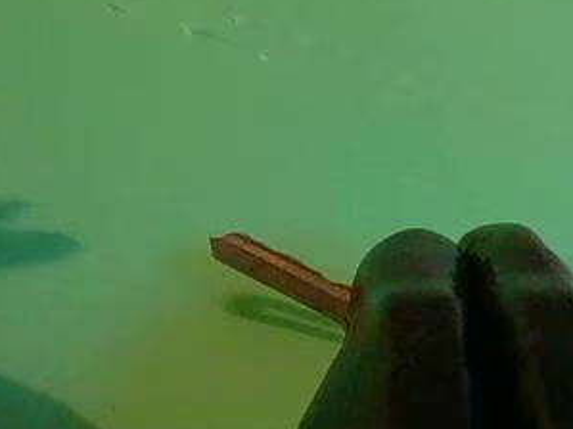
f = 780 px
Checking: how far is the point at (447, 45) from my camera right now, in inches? 5.8 in.
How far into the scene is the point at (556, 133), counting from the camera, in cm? 13.9 cm.
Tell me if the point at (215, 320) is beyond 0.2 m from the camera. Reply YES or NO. NO.
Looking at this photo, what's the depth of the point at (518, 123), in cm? 14.0 cm.
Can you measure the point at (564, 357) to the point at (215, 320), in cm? 6.3 cm.
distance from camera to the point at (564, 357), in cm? 6.5 cm.
